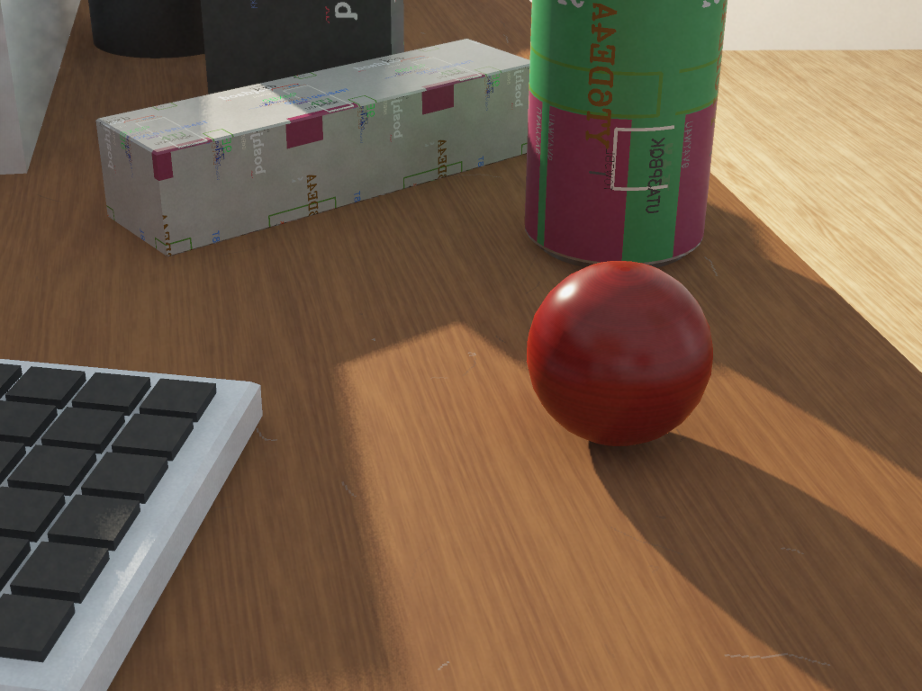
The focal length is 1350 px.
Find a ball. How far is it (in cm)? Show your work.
Location: (619, 353)
Opposite edges: (527, 353), (712, 353)
Span in pixels = 712 - 527 = 185 px
Actual span ~ 4.9 cm
Distance = focal length * actual span / span in pixels = 1350 * 4.9 / 185 = 35.8 cm
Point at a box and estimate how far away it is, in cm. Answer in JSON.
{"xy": [310, 142], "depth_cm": 50.4}
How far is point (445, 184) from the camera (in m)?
0.548
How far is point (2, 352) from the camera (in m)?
0.421
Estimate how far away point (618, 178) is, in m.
0.456
